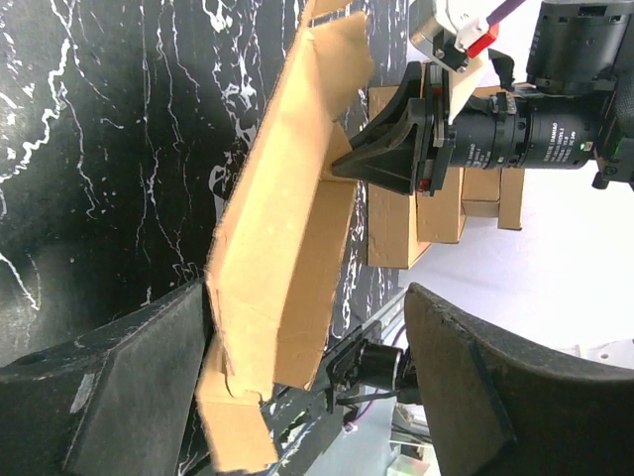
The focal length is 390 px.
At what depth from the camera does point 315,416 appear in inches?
18.24

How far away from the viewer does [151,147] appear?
226 millimetres

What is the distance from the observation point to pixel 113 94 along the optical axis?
202 mm

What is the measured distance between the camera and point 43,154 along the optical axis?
174 millimetres

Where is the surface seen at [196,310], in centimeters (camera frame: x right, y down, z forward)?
(-3.8, 2.4, 13.1)

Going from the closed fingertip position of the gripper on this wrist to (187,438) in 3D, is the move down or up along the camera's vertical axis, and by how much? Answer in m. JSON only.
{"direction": "down", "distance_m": 0.120}

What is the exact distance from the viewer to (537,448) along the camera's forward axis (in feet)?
0.207

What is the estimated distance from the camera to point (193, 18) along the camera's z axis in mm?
248

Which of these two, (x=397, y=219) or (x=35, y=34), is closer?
(x=35, y=34)

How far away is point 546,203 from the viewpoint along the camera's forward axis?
692 mm

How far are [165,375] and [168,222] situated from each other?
0.155 m

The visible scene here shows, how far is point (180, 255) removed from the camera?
253 millimetres

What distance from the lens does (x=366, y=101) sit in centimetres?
54.1

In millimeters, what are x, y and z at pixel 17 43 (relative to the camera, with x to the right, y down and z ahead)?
(-123, -83, 162)

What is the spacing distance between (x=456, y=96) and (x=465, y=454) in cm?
24.0

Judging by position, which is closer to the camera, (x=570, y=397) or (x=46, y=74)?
(x=570, y=397)

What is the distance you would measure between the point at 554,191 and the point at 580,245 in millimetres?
104

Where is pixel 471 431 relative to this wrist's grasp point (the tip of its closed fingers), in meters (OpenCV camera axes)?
(0.038, 0.024, -0.064)

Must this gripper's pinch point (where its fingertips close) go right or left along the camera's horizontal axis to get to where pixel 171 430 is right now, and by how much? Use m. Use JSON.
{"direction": "left", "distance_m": 0.037}

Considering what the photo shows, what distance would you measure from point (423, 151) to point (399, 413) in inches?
26.72

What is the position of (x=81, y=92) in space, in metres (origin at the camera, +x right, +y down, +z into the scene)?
(-0.112, -0.072, 0.188)

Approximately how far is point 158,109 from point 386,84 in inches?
18.82

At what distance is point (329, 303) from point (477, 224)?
0.504 meters

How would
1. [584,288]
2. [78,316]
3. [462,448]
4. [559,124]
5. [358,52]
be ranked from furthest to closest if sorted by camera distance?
1. [584,288]
2. [559,124]
3. [358,52]
4. [78,316]
5. [462,448]

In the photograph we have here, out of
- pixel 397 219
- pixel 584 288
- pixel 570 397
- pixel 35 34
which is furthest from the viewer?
pixel 584 288

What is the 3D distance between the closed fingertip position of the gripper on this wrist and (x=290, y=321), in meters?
0.203

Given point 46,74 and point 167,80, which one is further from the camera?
point 167,80
